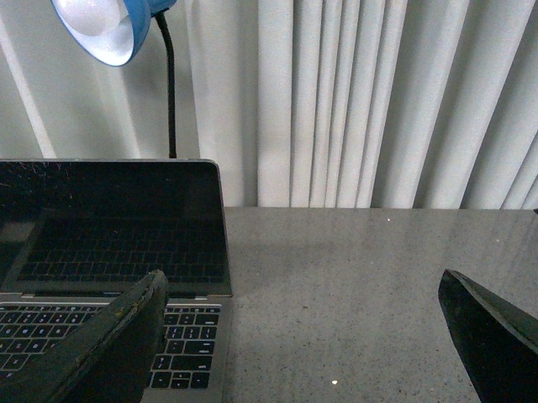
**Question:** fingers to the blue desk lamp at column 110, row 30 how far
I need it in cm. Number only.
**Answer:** 36.8

